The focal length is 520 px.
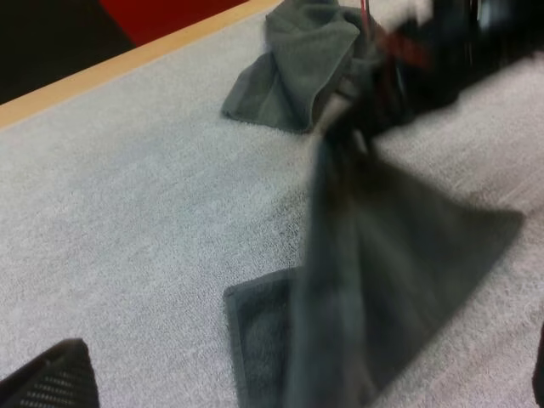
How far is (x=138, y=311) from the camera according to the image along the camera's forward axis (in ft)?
1.42

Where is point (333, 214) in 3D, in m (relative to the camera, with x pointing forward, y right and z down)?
(0.483, 0.047, 0.001)

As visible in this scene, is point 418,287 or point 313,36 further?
point 313,36

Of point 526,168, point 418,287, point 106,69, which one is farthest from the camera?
point 106,69

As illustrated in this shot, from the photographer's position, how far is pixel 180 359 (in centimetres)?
40.7

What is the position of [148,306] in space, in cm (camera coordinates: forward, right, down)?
(43.6, -11.3, 7.8)

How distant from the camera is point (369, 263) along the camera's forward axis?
449mm

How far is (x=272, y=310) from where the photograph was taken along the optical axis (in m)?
0.43

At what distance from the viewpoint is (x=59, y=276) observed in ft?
1.49

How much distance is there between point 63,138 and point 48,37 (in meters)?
0.44

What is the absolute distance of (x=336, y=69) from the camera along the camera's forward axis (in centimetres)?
59.2

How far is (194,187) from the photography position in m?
0.52

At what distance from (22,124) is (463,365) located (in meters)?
0.51

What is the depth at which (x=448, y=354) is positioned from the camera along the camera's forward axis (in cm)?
40.9

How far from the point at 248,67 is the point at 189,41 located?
0.322 ft

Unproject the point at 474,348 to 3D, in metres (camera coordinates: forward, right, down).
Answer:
(0.412, 0.151, 0.107)

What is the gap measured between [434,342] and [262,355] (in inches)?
5.41

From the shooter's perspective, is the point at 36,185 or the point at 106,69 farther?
the point at 106,69

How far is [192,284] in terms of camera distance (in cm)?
44.8

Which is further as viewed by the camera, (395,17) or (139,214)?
(395,17)

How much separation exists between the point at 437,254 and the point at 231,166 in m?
0.22

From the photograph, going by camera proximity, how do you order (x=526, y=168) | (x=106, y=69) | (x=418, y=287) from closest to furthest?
(x=418, y=287), (x=526, y=168), (x=106, y=69)

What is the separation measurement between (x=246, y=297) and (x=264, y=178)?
136mm
